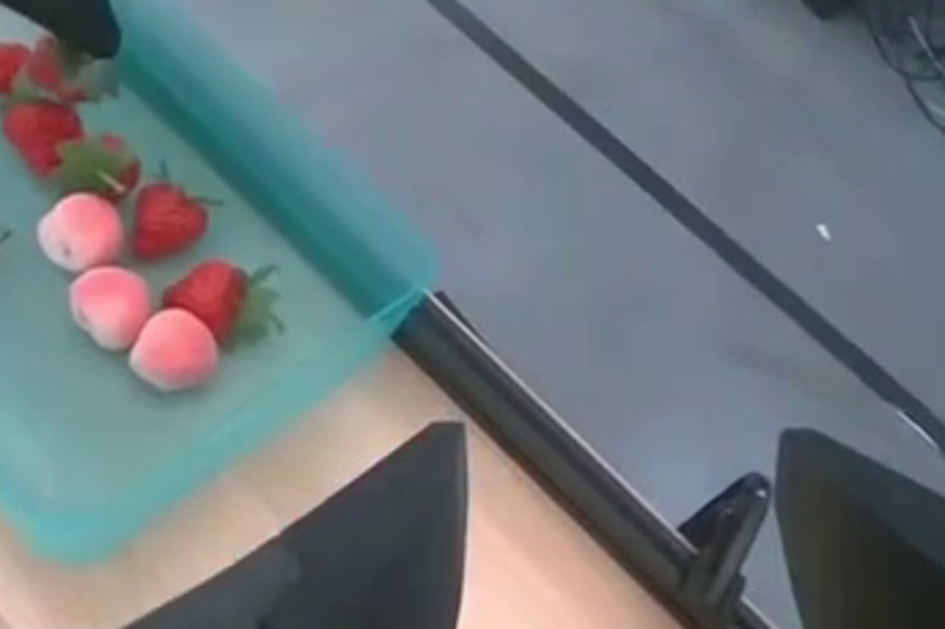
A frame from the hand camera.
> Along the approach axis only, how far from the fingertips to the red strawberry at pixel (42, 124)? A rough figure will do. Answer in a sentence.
Looking down the gripper's axis, the fingertips are behind the red strawberry at pixel (42, 124) by 31 cm.
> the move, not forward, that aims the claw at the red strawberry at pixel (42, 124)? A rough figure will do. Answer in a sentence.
To center the red strawberry at pixel (42, 124) on the tool axis, the gripper moves 23 cm left and 0 cm up.
